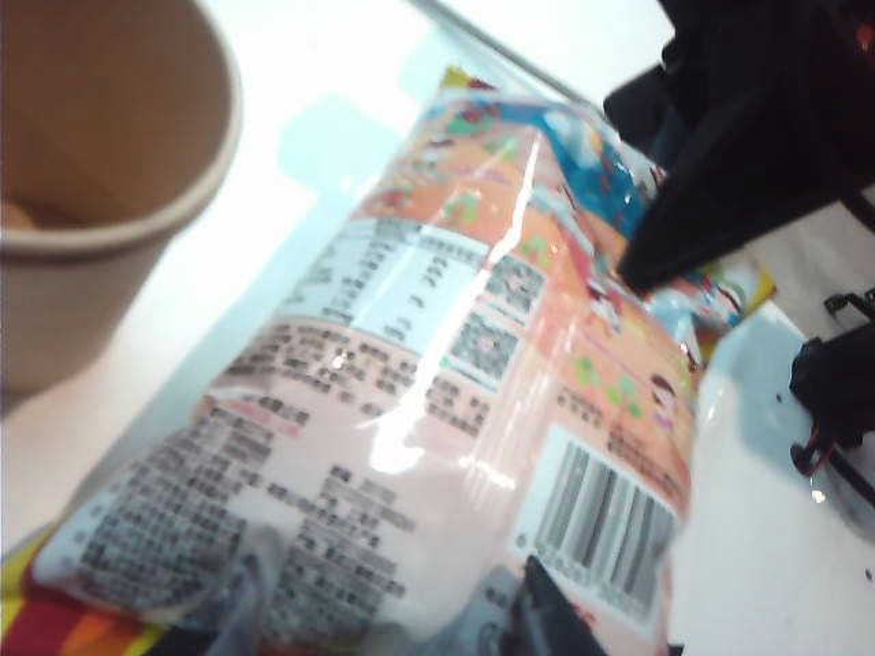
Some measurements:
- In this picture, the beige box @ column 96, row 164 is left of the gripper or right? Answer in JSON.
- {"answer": "left"}
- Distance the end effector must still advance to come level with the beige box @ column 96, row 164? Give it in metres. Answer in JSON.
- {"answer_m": 0.097}
